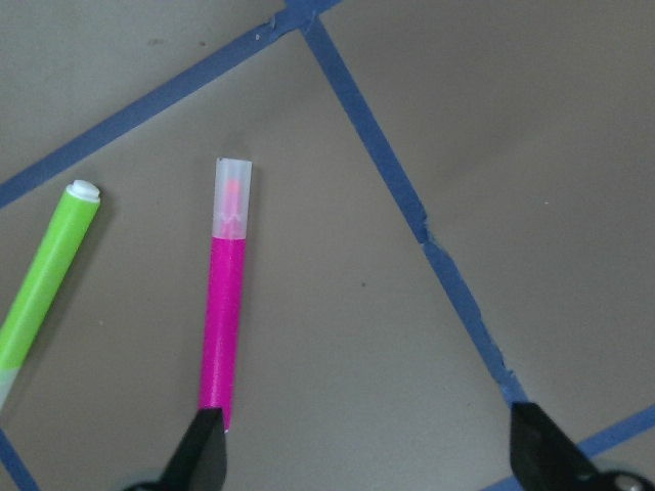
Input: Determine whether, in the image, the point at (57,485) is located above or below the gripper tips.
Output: below
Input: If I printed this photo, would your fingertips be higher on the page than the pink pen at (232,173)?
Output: no
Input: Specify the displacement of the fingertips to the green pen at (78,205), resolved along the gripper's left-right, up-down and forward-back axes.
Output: 12.4 centimetres to the left, then 7.0 centimetres up, then 5.9 centimetres forward
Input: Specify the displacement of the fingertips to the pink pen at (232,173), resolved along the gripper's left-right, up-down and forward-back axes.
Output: 5.4 centimetres to the left, then 8.3 centimetres up, then 5.7 centimetres forward
